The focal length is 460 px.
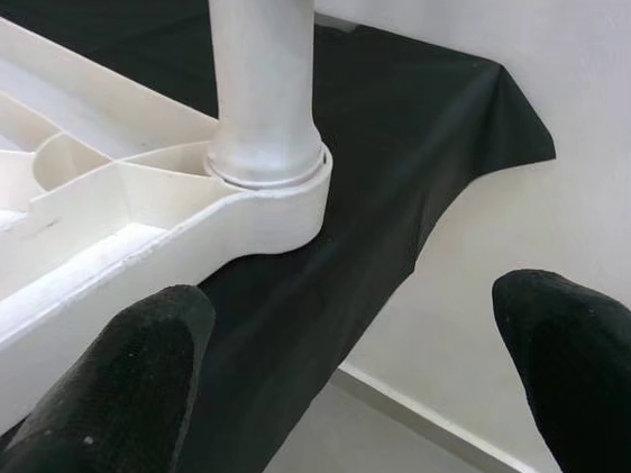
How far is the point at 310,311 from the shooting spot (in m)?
0.227

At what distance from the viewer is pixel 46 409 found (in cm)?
6.1

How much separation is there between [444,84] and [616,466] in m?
0.390

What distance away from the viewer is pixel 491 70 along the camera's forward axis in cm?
43.1

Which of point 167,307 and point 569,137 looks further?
point 569,137

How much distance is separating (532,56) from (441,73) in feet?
0.305

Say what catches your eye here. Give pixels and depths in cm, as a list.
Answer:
- socket [291,218]: 21.5 cm

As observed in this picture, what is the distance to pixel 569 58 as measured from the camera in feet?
1.369

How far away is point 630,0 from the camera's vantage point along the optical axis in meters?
0.372

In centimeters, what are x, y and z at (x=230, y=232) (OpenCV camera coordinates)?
(-3.8, -0.2, 20.6)

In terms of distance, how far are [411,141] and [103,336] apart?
29.0cm

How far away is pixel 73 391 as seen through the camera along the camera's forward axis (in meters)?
0.063

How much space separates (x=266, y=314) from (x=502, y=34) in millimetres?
390

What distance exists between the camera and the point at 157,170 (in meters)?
0.211

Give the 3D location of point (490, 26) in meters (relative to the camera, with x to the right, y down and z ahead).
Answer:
(0.171, -0.205, 0.445)

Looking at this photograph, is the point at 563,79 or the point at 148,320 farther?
the point at 563,79

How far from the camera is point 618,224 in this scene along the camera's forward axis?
45.9 centimetres
